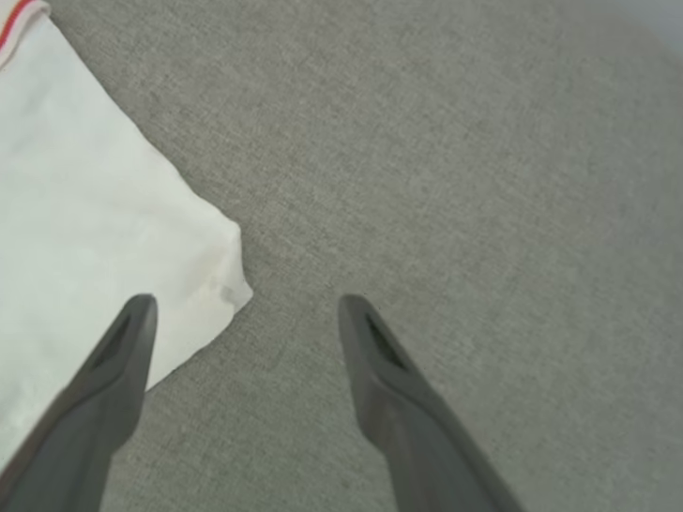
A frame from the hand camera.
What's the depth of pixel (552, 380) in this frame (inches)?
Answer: 8.1
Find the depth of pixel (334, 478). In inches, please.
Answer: 6.5
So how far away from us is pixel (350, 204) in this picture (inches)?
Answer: 7.2
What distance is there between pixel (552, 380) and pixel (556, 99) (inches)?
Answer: 5.0
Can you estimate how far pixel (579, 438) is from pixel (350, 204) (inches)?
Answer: 5.4
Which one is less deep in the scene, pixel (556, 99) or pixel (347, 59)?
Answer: pixel (347, 59)
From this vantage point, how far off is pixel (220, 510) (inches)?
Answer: 5.9
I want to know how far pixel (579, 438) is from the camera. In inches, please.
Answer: 8.2
